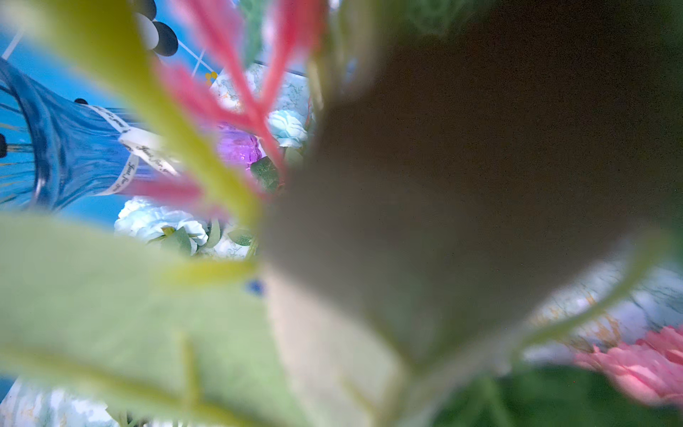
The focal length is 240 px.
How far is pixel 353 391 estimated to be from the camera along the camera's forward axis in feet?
0.225

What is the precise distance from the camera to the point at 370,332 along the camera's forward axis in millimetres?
73

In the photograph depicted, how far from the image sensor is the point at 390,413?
0.071m

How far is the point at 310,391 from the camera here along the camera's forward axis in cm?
7.4

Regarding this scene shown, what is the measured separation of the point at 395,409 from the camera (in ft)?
0.237

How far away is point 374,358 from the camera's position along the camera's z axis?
0.072 m

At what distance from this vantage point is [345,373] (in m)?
0.071
